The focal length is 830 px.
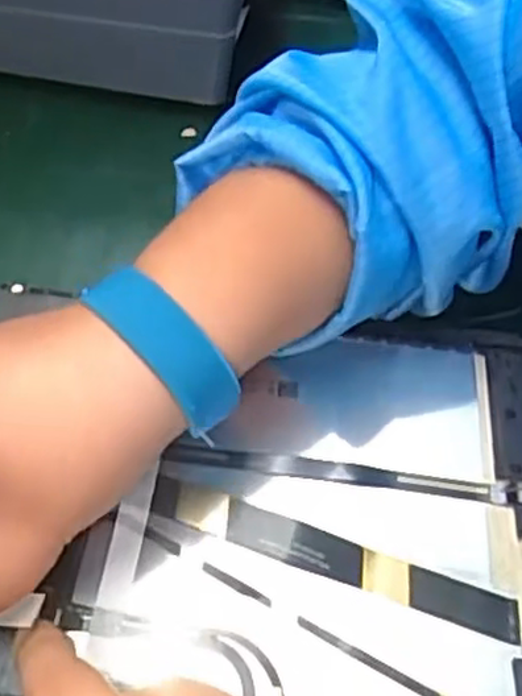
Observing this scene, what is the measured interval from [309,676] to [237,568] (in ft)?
0.122

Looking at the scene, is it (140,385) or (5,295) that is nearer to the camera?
(140,385)

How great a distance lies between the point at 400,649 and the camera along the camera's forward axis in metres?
0.270

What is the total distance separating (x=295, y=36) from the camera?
517 mm

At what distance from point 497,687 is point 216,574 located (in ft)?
0.288

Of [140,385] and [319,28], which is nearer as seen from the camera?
[140,385]

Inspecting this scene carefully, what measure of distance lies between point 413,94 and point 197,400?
5.00 inches

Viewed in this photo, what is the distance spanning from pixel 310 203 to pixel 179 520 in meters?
0.114

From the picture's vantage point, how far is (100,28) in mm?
394

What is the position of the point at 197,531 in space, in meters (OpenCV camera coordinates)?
(-0.022, 0.060, 0.284)

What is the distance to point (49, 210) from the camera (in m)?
0.393

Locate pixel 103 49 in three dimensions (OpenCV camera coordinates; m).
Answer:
(-0.081, -0.154, 0.405)

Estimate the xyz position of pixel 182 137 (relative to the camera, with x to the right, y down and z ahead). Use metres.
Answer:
(-0.041, -0.110, 0.420)

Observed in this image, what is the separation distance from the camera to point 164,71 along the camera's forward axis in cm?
40.8

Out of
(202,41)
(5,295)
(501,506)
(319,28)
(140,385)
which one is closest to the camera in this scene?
(140,385)

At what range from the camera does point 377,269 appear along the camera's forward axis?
272 millimetres

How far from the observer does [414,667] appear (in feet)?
0.879

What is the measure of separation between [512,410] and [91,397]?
0.530 feet

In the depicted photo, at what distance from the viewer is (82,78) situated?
0.422 meters

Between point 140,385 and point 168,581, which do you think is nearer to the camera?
point 140,385

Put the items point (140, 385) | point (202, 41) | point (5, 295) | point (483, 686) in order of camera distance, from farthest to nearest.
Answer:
point (202, 41), point (5, 295), point (483, 686), point (140, 385)

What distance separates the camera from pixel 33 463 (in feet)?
0.743

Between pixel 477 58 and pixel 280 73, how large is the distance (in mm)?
67
